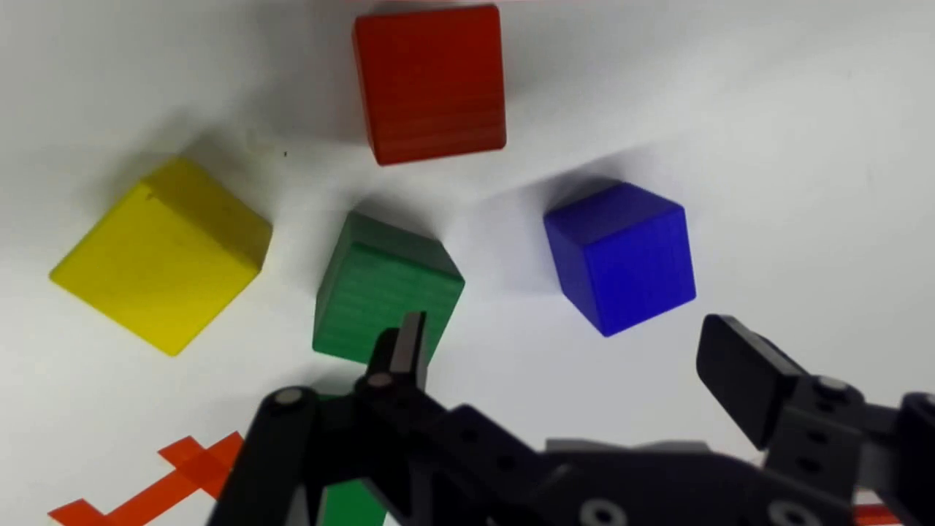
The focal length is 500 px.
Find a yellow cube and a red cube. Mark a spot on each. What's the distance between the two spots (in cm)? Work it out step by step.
Yellow cube: pixel (156, 267), depth ≈ 17.6 cm
Red cube: pixel (438, 83), depth ≈ 17.6 cm
Offset in the image plane ≈ 11.9 cm
Depth offset = 17.6 − 17.6 = 0.0 cm
Total distance = √(offset in the image plane² + depth offset²) = √(11.9² + 0.0²) = 11.9 cm
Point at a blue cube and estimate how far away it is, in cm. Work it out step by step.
Location: (638, 267)
Opposite edges: (599, 191), (651, 318)
Size in the image = √((651 − 599)² + (318 − 191)²) = 137 px
Actual size ≈ 6.7 cm
Depth = focal length × actual size / size in the image = 500 × 6.7 / 137 = 24.5 cm
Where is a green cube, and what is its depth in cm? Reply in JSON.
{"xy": [386, 300], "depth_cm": 20.1}
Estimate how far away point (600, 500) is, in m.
0.07
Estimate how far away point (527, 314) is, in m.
0.28
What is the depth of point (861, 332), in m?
0.35
